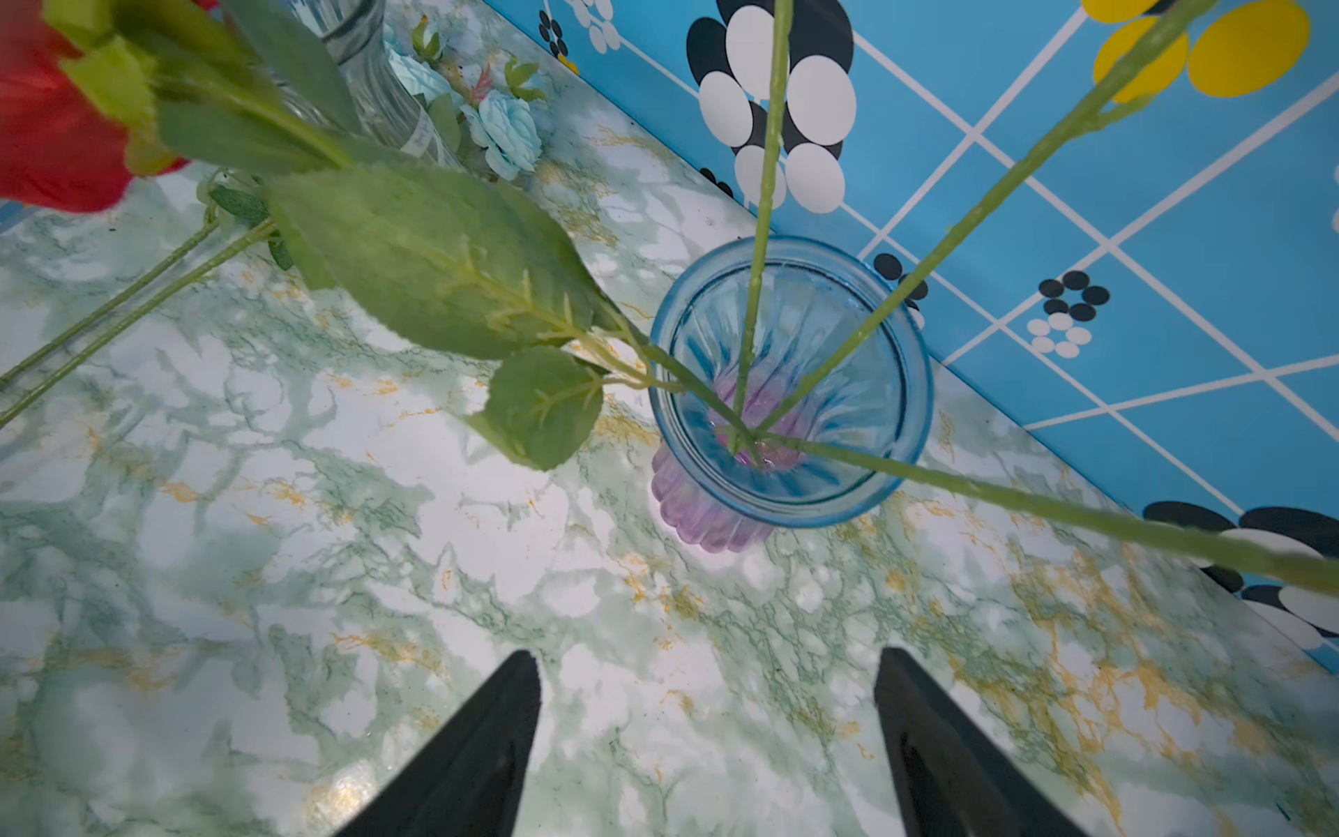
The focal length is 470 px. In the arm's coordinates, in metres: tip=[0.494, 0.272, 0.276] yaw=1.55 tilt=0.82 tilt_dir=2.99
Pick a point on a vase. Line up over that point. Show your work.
Vase: pixel (727, 498)
Going straight down, the gripper lands at: (645, 615)
Gap right in the image ≈ 0.015 m
Gap up in the image ≈ 0.042 m
Image right, in the arm's axes = (cos(yaw), sin(yaw)) = (cos(1.55), sin(1.55)) = (0.021, 1.000)
Image up, in the arm's axes = (-sin(yaw), cos(yaw)) = (-1.000, 0.021)
Move = gap right × image right + gap up × image up = 0.015 × (0.021, 1.000) + 0.042 × (-1.000, 0.021) = (-0.042, 0.016) m
New position = tip + move = (0.494, 0.272) + (-0.042, 0.016) = (0.452, 0.288) m
Distance to move = √((-0.042)² + 0.016²) = 0.045 m
Already lined up (within 0.02 m)? 0.045 ≥ 0.02, so no
